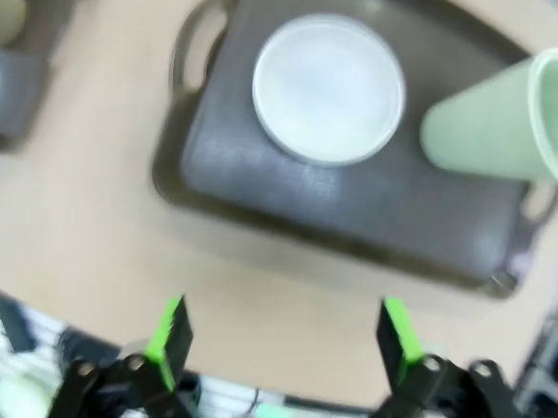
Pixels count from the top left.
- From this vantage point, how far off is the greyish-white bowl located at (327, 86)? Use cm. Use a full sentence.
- The depth of the greyish-white bowl located at (327, 86) is 27.8 cm.
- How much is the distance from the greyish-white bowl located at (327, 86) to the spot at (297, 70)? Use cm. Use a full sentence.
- As the crow flies, the greyish-white bowl located at (327, 86) to the spot at (297, 70) is 3.2 cm.
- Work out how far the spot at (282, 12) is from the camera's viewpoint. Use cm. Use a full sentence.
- The spot at (282, 12) has a depth from the camera of 28.5 cm.
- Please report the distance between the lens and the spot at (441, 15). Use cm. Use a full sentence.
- Seen from the camera, the spot at (441, 15) lies at a depth of 29.2 cm.
